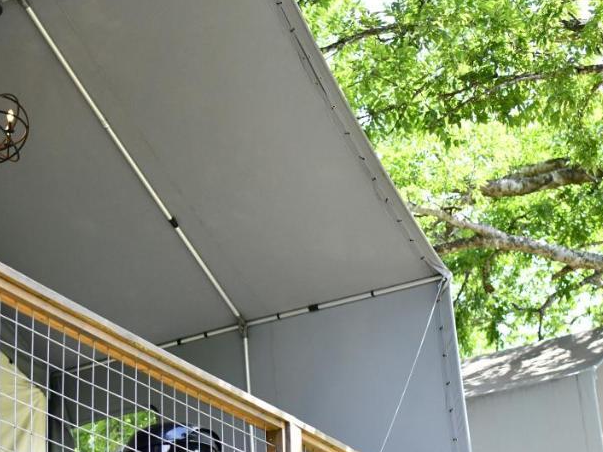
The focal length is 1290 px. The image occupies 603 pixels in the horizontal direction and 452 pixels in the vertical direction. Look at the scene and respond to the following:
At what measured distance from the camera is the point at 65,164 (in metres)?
8.32

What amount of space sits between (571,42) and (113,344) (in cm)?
636

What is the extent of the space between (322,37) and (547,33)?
15.0 ft

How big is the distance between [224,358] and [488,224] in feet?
22.1

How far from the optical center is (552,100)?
10.1 metres

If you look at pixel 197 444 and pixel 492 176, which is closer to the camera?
pixel 197 444

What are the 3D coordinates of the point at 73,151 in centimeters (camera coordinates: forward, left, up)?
(823, 146, 47)

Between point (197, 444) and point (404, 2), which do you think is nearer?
point (197, 444)

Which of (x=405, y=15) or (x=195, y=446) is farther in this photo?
(x=405, y=15)

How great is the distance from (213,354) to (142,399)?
764 mm

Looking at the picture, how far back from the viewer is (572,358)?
34.9ft

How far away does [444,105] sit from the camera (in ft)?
34.9

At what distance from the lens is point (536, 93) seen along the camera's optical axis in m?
10.5

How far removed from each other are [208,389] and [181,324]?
3735mm

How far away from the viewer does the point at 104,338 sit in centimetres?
496

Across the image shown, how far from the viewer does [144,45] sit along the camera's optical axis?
754 cm

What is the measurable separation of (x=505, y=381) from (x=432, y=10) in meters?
3.25

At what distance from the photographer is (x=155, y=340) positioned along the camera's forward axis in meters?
9.46

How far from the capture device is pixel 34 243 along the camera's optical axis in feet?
28.6

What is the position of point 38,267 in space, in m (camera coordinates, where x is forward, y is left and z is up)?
(8.86, 1.82, -0.29)

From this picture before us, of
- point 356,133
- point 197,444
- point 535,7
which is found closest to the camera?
point 197,444

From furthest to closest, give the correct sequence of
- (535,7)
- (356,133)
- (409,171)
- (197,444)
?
(409,171) > (535,7) > (356,133) > (197,444)

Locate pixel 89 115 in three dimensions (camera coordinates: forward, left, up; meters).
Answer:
(8.03, 1.32, 0.68)
